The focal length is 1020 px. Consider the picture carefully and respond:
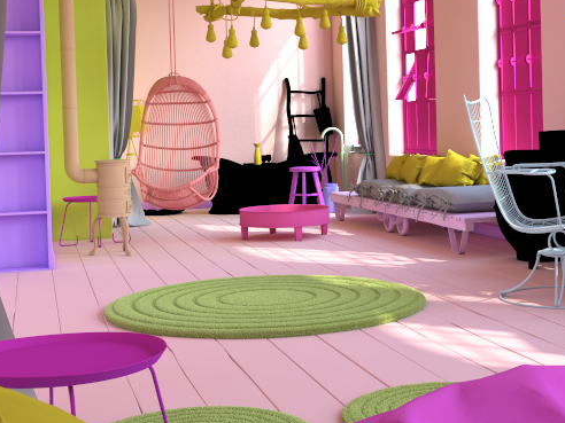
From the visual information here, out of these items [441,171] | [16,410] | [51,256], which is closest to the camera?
[16,410]

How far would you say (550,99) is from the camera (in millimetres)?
8210

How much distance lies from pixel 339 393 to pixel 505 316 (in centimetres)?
175

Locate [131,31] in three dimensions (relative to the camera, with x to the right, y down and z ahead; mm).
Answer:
(-1730, -2070, 11661)

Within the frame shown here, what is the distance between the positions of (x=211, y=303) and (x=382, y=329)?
3.78ft

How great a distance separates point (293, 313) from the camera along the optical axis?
5.57 meters

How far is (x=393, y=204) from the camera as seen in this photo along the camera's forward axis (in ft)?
31.5

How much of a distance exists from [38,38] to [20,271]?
1859mm

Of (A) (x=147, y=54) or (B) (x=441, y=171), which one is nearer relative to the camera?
(B) (x=441, y=171)

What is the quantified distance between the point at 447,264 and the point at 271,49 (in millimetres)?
6940

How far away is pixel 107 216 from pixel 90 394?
4.74 meters

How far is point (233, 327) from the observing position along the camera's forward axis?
5301 millimetres

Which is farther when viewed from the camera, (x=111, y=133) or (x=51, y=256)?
(x=111, y=133)

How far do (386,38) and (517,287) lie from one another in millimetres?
6349

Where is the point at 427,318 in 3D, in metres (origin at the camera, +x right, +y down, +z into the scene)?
(0.80, 0.58, 5.59)

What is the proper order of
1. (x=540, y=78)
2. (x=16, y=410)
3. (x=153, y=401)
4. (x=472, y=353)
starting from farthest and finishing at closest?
(x=540, y=78), (x=472, y=353), (x=153, y=401), (x=16, y=410)

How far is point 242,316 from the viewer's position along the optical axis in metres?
5.55

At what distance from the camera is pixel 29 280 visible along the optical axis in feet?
24.9

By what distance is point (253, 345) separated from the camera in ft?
16.6

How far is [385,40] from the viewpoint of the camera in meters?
12.0

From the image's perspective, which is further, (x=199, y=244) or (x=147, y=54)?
(x=147, y=54)

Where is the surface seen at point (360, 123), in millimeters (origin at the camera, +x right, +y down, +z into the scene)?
(952, -1086, 12424)

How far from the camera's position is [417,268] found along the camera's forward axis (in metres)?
7.50
